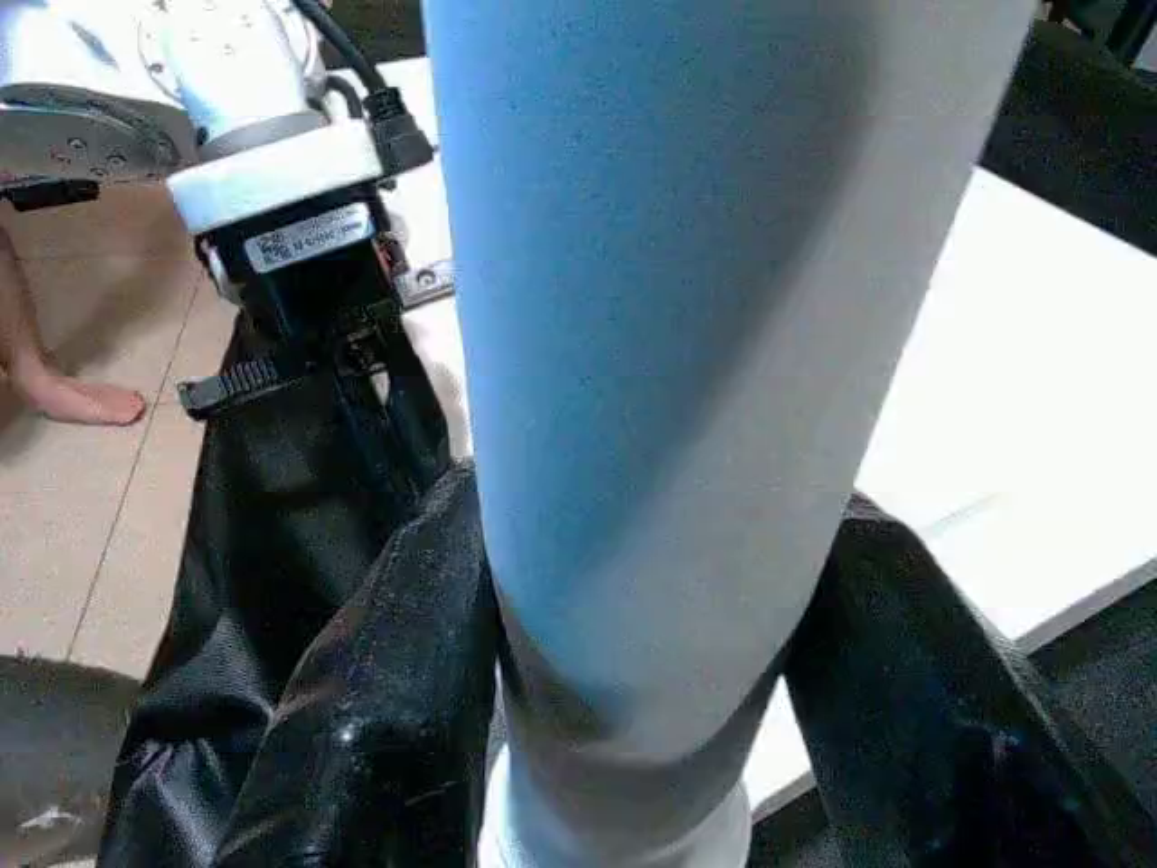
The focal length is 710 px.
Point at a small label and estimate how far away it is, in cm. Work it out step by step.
Pixel: (290, 237)
Opposite edges: (249, 258), (369, 218)
Span in the image = √((369 − 249)² + (258 − 218)²) = 126 px
True span ≈ 3.8 cm
Distance from the camera = focal length × true span ÷ span in the image = 710 × 3.8 ÷ 126 = 21.4 cm
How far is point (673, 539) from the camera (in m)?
0.065
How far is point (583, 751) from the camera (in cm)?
8.8
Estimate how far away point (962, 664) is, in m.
0.065
